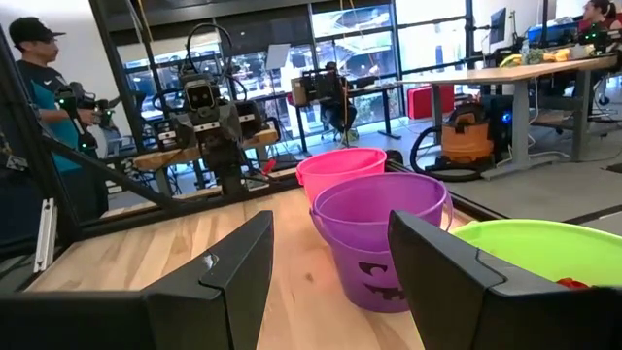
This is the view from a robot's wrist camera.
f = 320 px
In the wrist camera view, aligning the jaws with the lime green bucket at [562, 251] takes a move of 18 centimetres right and 8 centimetres down.
The forward distance from the fingertips along the gripper's pointing direction to the purple bucket at [353, 207] is 28 centimetres.
The left-right offset of the purple bucket at [353, 207] with respect to the end effector is 5 centimetres right.
The approach depth from the fingertips to the lime green bucket at [562, 251] is about 10 centimetres.
